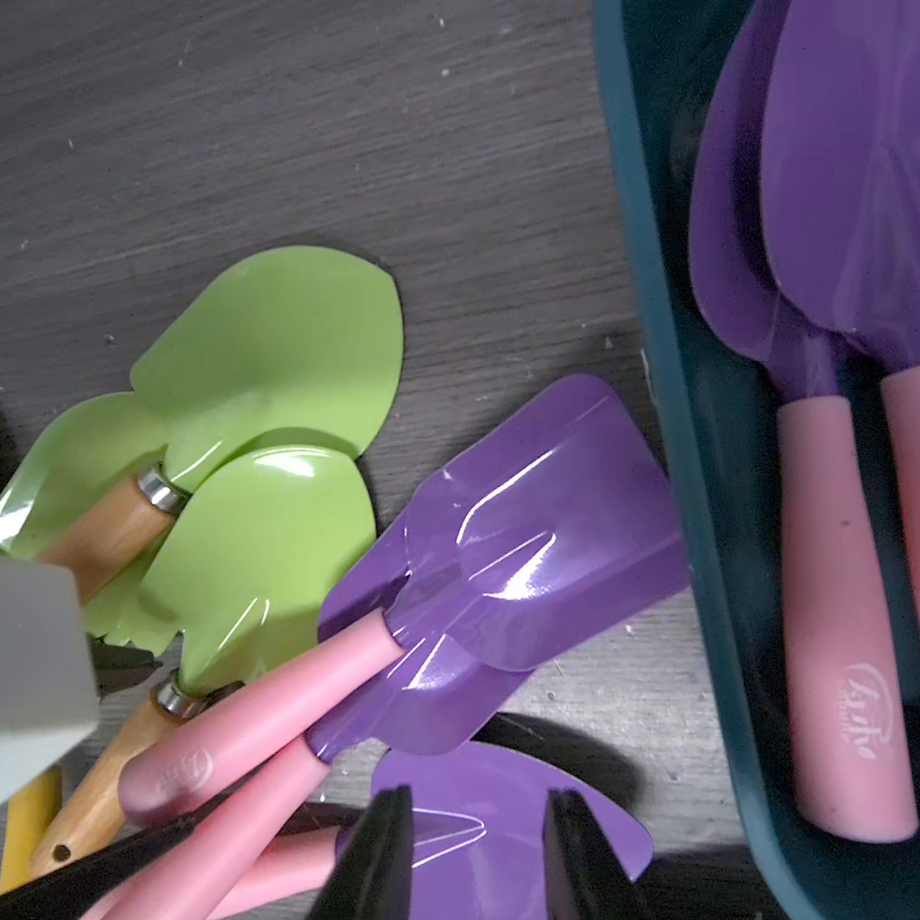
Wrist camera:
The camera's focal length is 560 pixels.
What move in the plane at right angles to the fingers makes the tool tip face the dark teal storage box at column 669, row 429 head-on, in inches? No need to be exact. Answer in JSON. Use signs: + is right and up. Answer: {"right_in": 1, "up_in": 2}
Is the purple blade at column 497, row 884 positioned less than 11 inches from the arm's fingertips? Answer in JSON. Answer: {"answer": true}
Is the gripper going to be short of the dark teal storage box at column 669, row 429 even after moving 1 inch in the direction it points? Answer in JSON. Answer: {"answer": true}
